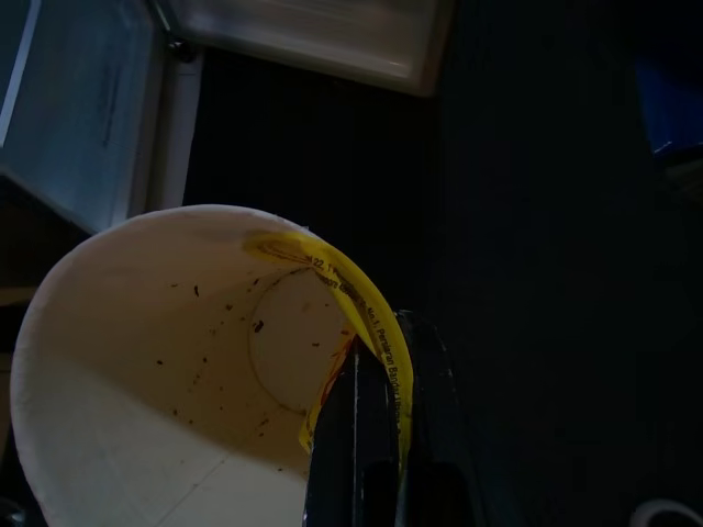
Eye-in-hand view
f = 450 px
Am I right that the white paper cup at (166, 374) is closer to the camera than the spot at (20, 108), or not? Yes.
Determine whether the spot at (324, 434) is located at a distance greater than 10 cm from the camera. No.
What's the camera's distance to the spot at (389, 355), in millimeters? Close to 71 mm.
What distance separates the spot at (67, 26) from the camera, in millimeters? It's about 611 mm away.
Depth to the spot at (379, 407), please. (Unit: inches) Roughly 2.7 in from the viewpoint.
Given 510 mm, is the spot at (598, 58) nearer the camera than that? No.
